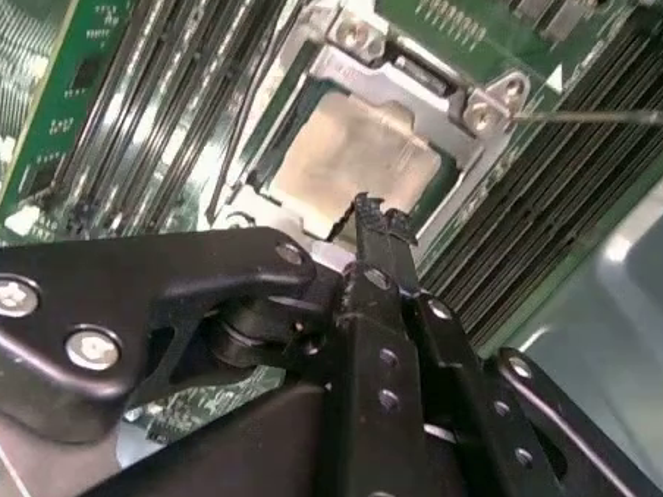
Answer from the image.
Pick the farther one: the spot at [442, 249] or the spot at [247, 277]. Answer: the spot at [442, 249]
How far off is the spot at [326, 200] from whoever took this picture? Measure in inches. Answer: 7.3 inches
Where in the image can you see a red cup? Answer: The camera can't see the red cup from here.
